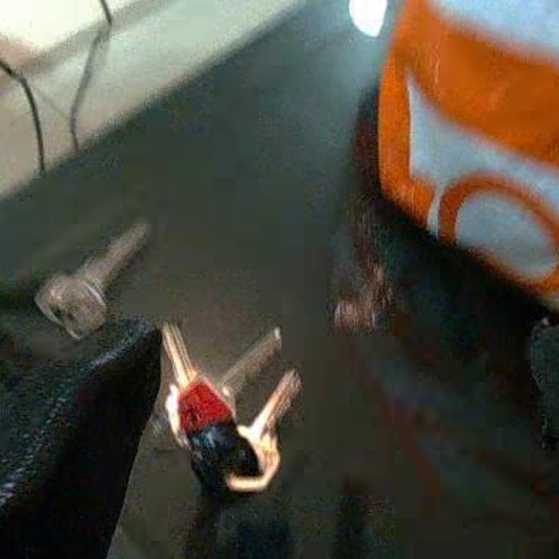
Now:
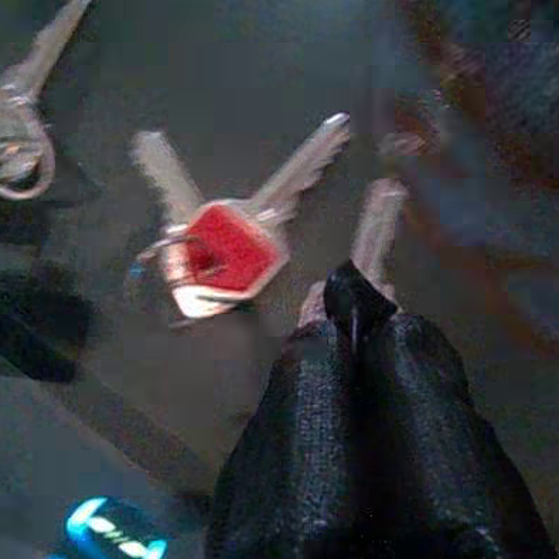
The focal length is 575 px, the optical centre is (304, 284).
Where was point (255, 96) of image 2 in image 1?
[243, 298]
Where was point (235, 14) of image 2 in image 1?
[242, 246]
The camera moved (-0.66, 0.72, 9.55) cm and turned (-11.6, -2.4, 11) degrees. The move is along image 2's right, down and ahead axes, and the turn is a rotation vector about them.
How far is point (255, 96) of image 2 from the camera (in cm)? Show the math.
In image 1: (243, 298)
Lens distortion: small
Without the rotation = (243, 298) rotated by (11.6, 2.4, -11) degrees = (259, 191)
Parallax in y = 191 - 96 = 95 px
Pixels from centre = 191 - 284 = -93 px
Depth = (focal length · move down - pixels from centre · move ahead) / parallax = (575 · 0.72 - (-93) · 9.55) / 95 = (414 - (-888.15)) / 95 = 1302.15 / 95 = 13.7 cm
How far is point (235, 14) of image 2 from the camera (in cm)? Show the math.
In image 1: (242, 246)
Lens distortion: small
Without the rotation = (242, 246) rotated by (11.6, 2.4, -11) degrees = (247, 138)
Parallax in y = 138 - 14 = 124 px
Pixels from centre = 138 - 284 = -146 px
Depth = (focal length · move down - pixels from centre · move ahead) / parallax = (575 · 0.72 - (-146) · 9.55) / 124 = (414 - (-1394.3)) / 124 = 1808.3 / 124 = 14.6 cm
